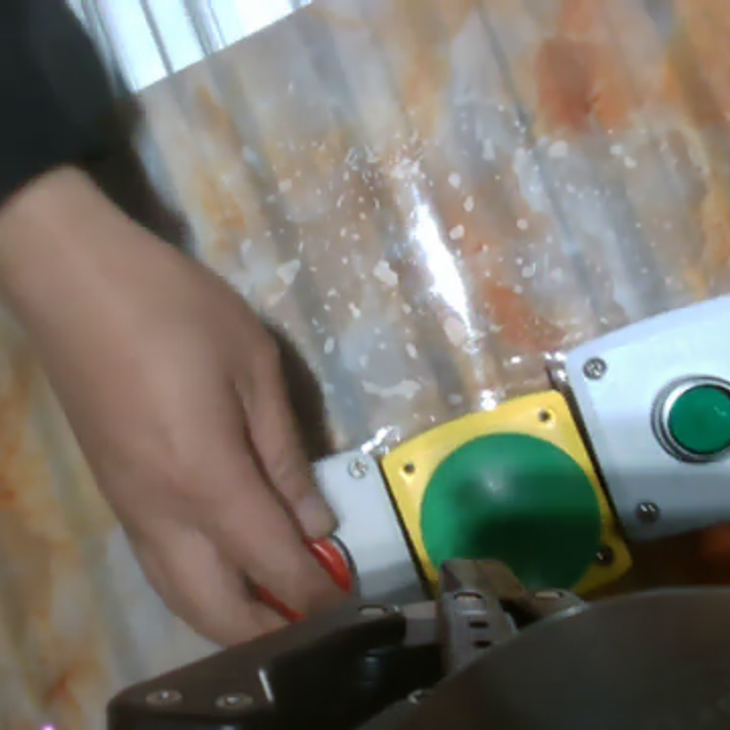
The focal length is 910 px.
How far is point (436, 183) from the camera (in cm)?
39.7
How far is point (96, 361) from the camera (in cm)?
29.2
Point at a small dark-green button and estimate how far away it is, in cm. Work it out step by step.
Position in the image: (706, 416)
Edge pixels: (705, 386), (705, 455)
Apparent size = 455 − 386 = 69 px
True size ≈ 2.3 cm
Distance = focal length × true size / apparent size = 910 × 2.3 / 69 = 30.3 cm
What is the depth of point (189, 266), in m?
0.31
